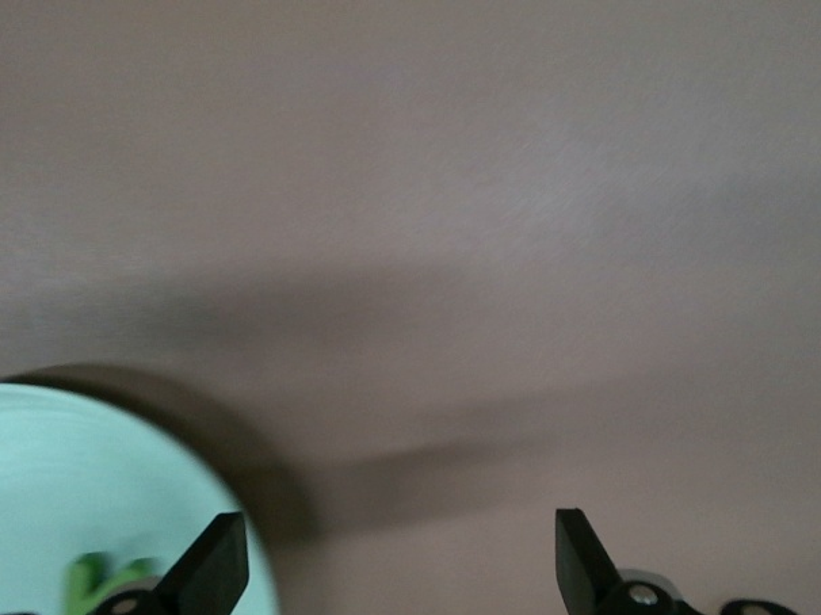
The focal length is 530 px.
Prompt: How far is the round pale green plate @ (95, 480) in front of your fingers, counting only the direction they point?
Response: 5.5 centimetres

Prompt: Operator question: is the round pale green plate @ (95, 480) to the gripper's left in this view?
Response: yes

